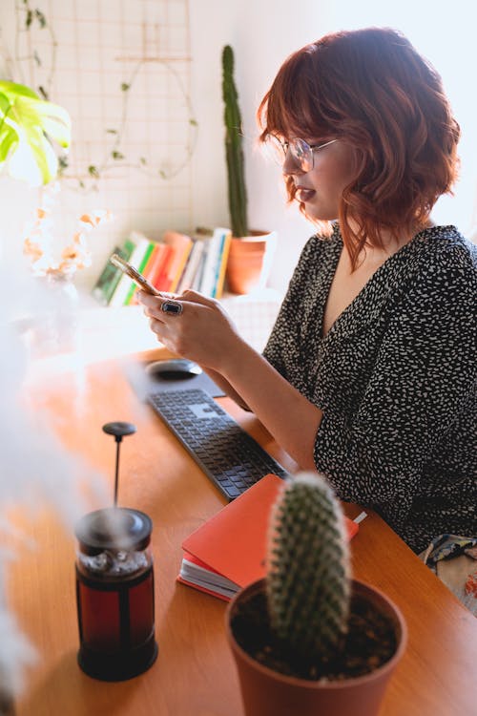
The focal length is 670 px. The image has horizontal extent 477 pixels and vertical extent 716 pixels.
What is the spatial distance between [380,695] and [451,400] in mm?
639

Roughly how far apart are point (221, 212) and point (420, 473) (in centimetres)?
212

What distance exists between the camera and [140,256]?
2.65m

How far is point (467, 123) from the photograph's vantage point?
6.12 ft

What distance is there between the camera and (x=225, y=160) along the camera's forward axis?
114 inches

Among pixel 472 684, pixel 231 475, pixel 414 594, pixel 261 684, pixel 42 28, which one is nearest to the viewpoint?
pixel 261 684

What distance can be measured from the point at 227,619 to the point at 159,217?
2.54 m

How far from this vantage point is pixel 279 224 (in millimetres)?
2822

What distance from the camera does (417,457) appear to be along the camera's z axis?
1.07 meters

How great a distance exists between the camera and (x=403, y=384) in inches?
41.9

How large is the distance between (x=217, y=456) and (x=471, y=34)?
1400 millimetres

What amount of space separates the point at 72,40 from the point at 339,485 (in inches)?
87.7

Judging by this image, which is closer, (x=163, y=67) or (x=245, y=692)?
(x=245, y=692)

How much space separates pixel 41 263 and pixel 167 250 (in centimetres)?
116

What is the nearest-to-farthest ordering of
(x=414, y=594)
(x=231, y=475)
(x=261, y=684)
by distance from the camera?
(x=261, y=684) < (x=414, y=594) < (x=231, y=475)

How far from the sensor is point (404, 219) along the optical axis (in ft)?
4.02

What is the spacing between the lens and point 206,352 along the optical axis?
1183 mm

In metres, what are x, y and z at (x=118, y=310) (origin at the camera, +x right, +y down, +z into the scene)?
(-0.47, -0.18, 2.63)

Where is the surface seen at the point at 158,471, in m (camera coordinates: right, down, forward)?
(-0.14, 0.19, 1.15)

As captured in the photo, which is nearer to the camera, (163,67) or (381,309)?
(381,309)

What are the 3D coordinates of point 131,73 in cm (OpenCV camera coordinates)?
(-43, -113, 269)

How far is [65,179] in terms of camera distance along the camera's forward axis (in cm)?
270
